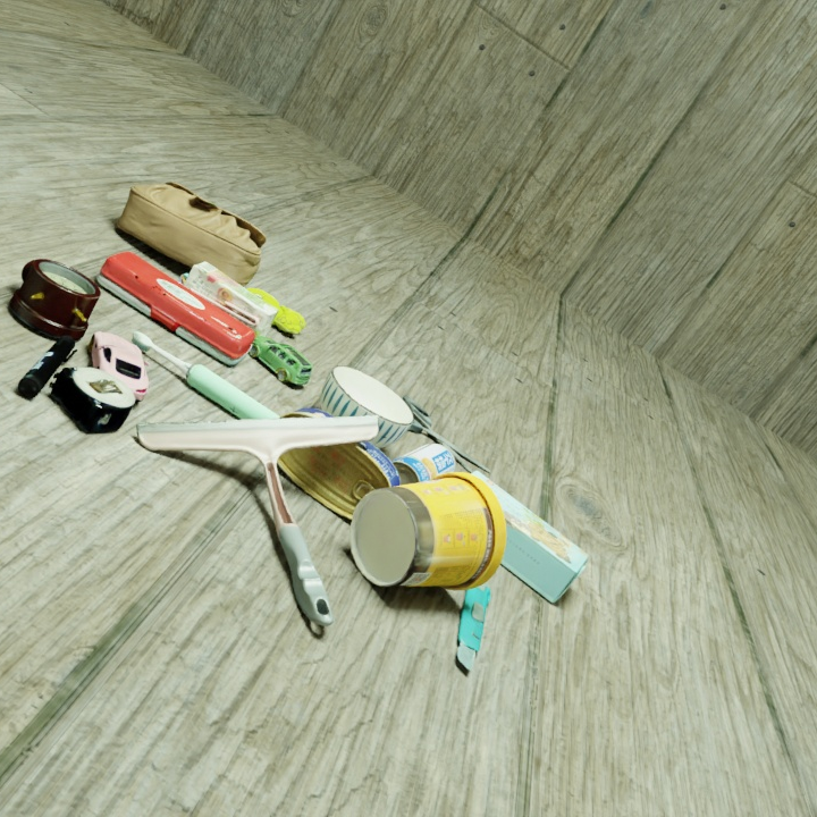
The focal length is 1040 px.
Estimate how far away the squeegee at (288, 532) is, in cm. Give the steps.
Edge pixels: (135, 429), (378, 429)
True size: about 22.2 cm
Size in the image = 378 - 135 = 243 px
Depth = focal length * true size / size in the image = 1040 * 22.2 / 243 = 95.0 cm
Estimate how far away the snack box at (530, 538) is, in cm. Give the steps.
Edge pixels: (473, 473), (586, 562)
True size: about 16.8 cm
Size in the image = sqrt((586 - 473)^2 + (562 - 473)^2) = 144 px
Depth = focal length * true size / size in the image = 1040 * 16.8 / 144 = 121.3 cm
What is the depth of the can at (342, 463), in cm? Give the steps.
Edge pixels: (288, 413), (391, 486)
True size: about 13.2 cm
Size in the image = sqrt((391 - 288)^2 + (486 - 413)^2) = 126 px
Depth = focal length * true size / size in the image = 1040 * 13.2 / 126 = 109.0 cm
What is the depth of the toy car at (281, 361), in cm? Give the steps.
Edge pixels: (255, 337), (308, 382)
True size: about 8.8 cm
Size in the image = sqrt((308 - 255)^2 + (382 - 337)^2) = 70 px
Depth = focal length * true size / size in the image = 1040 * 8.8 / 70 = 130.7 cm
